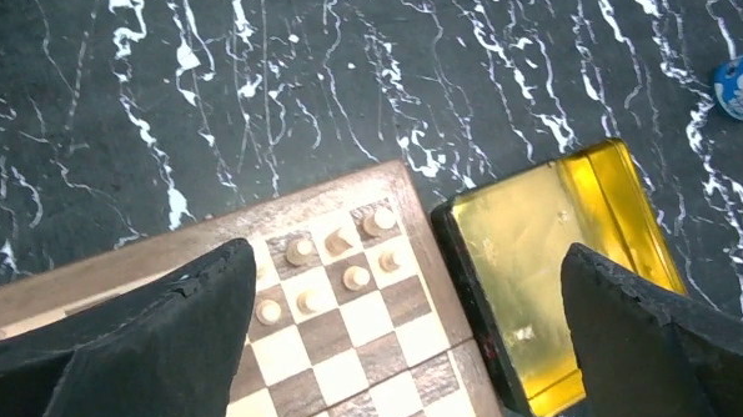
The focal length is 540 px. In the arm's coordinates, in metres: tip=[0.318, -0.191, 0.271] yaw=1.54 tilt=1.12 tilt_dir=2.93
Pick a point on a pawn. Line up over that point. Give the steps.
Pawn: pixel (301, 249)
Where the gripper would land: (293, 284)
Offset right in the picture ≈ 0.003 m
Offset up in the picture ≈ 0.023 m
Picture right, in the arm's axes = (cos(yaw), sin(yaw)) = (cos(1.54), sin(1.54)) = (0.031, 1.000)
Picture up, in the arm's axes = (-sin(yaw), cos(yaw)) = (-1.000, 0.031)
Move = offset right × picture right + offset up × picture up = 0.003 × (0.031, 1.000) + 0.023 × (-1.000, 0.031) = (-0.023, 0.004) m
Goal = tip + move = (0.318, -0.191) + (-0.023, 0.004) = (0.295, -0.187) m
Length of the move = √((-0.023)² + 0.004²) = 0.023 m
Lined up before the move (within 0.02 m)? 0.023 ≥ 0.02, so no
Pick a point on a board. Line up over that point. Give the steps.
Board: pixel (364, 405)
Where the gripper would land: (293, 284)
Offset right in the picture ≈ 0.050 m
Offset up in the picture ≈ -0.079 m
Picture right, in the arm's axes = (cos(yaw), sin(yaw)) = (cos(1.54), sin(1.54)) = (0.031, 1.000)
Picture up, in the arm's axes = (-sin(yaw), cos(yaw)) = (-1.000, 0.031)
Move = offset right × picture right + offset up × picture up = 0.050 × (0.031, 1.000) + (-0.079) × (-1.000, 0.031) = (0.081, 0.048) m
Goal = tip + move = (0.318, -0.191) + (0.081, 0.048) = (0.399, -0.143) m
Length of the move = √(0.081² + 0.048²) = 0.094 m
Lined up before the move (within 0.02 m)? 0.094 ≥ 0.02, so no
